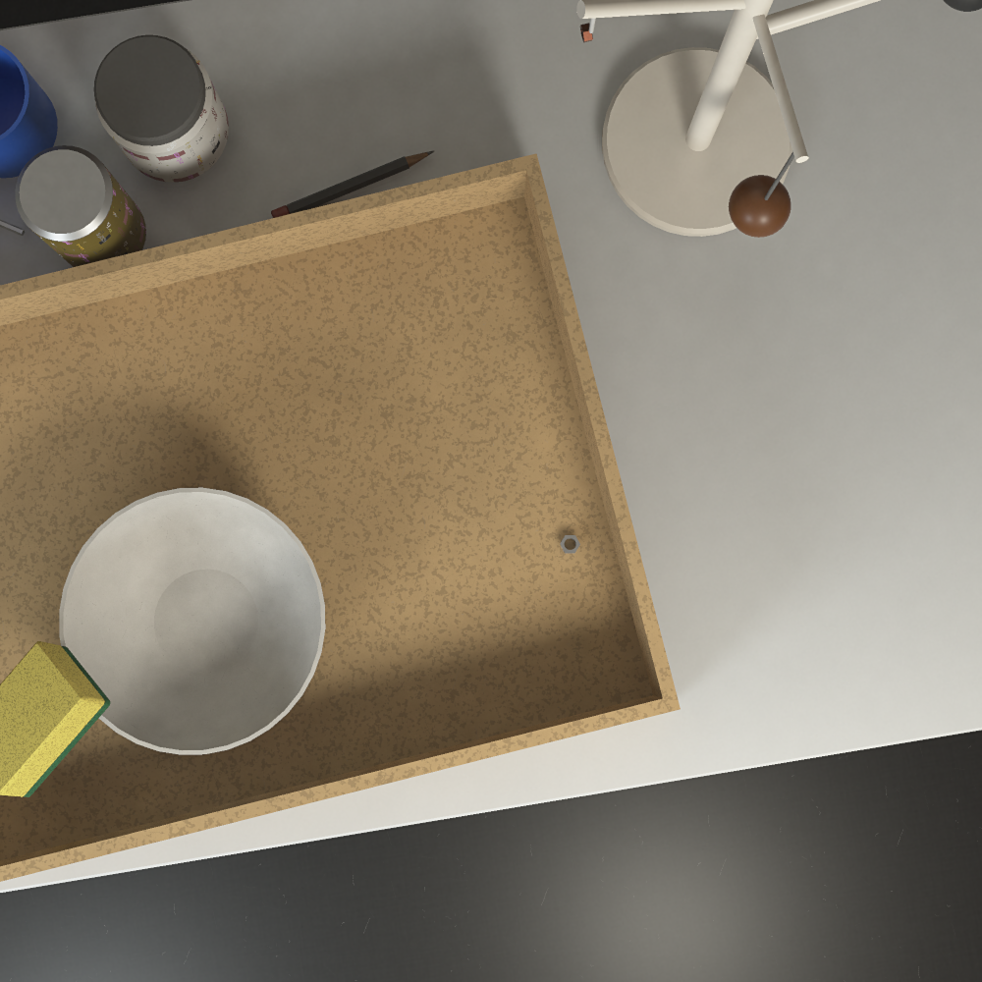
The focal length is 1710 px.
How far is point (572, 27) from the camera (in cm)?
129.0
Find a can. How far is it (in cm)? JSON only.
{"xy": [78, 206], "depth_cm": 115.4}
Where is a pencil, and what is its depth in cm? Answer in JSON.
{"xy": [350, 185], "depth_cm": 127.0}
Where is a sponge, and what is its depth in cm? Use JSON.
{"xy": [43, 715], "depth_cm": 114.1}
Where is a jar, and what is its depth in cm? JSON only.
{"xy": [161, 108], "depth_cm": 118.0}
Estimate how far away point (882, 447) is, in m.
1.262
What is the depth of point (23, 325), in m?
1.267
